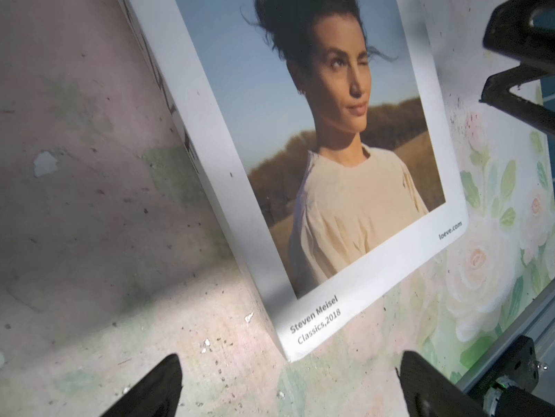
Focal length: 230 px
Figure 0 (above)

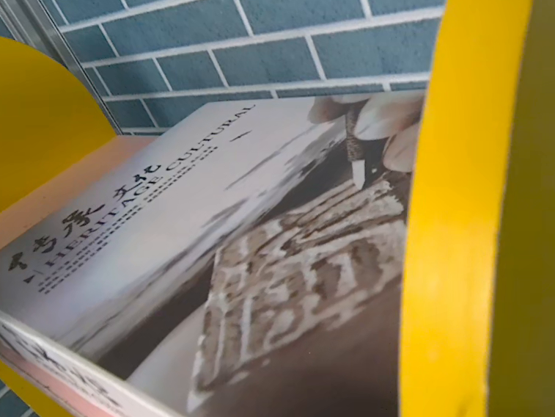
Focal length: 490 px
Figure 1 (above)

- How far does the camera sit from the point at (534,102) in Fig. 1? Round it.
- Looks like 6 cm.
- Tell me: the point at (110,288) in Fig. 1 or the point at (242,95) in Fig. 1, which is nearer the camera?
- The point at (110,288) in Fig. 1 sits closer.
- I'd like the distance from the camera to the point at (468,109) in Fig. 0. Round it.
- Depth: 26 cm.
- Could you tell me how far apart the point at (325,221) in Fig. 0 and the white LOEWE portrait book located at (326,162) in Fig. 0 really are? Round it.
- Roughly 3 cm in a straight line.
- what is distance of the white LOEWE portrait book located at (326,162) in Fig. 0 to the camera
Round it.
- Roughly 13 cm.
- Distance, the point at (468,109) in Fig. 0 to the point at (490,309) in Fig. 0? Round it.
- It's about 23 cm.
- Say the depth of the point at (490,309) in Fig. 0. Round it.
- It's about 27 cm away.
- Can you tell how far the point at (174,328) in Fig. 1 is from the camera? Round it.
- 17 cm from the camera.
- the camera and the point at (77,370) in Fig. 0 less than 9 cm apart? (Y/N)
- N
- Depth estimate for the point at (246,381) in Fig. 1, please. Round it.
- About 13 cm from the camera.
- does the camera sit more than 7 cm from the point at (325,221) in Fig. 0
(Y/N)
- Y
